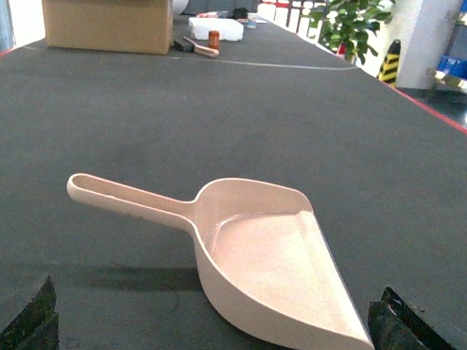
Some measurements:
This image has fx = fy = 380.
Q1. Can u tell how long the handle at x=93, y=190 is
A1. 122 millimeters.

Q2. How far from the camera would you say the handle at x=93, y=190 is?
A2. 372 millimeters.

